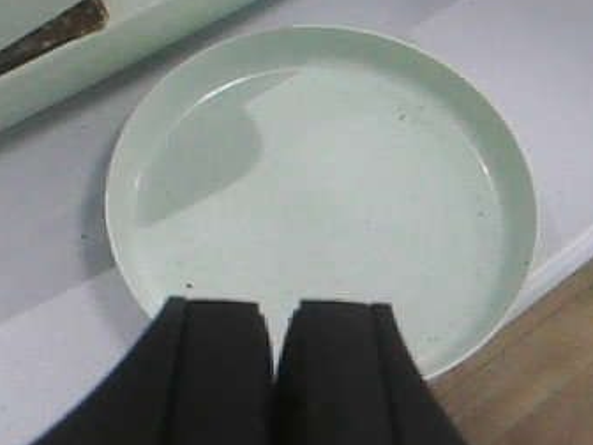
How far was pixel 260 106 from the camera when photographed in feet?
1.358

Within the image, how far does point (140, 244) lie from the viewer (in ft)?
1.221

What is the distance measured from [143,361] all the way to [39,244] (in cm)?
29.7

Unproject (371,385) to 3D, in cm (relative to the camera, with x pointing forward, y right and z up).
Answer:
(9.6, 0.8, -1.8)

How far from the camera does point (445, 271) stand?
377mm

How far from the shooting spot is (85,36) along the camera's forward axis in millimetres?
360

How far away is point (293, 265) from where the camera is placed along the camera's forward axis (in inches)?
14.75

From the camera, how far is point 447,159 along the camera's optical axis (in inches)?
15.92

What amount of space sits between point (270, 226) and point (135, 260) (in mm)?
61

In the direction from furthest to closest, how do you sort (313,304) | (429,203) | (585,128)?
(585,128), (429,203), (313,304)

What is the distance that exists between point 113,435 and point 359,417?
25 millimetres

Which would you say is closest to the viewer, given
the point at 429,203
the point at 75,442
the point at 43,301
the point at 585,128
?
the point at 75,442

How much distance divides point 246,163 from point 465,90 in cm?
10.9

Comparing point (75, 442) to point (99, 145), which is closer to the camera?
point (75, 442)

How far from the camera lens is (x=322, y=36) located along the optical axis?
41.9 centimetres

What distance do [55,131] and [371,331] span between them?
1.077 feet

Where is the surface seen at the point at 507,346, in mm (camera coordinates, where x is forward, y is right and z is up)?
(1257, 300, -176)

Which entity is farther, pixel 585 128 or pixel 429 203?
pixel 585 128

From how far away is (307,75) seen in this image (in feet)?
1.395

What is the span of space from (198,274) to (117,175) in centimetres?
5.6

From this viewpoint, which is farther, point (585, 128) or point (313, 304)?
point (585, 128)

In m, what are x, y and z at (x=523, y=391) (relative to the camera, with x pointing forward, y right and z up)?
(1.226, 0.313, -0.232)

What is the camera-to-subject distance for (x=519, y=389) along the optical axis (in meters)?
1.227
